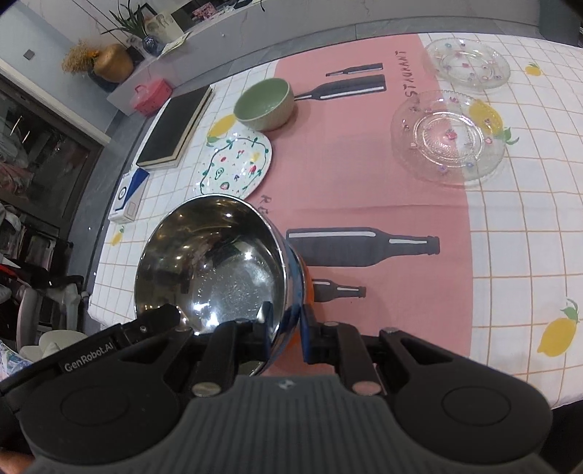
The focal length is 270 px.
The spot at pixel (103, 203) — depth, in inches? 61.5 in.
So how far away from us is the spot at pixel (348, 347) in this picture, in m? Around 0.079 m.
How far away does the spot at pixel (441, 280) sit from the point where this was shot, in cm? I'd estimate 23.6 cm.
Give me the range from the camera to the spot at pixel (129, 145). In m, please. Roughly 1.694 m.
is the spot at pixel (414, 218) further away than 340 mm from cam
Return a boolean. False
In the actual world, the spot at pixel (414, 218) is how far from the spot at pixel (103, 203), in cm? roughly 193.2 cm
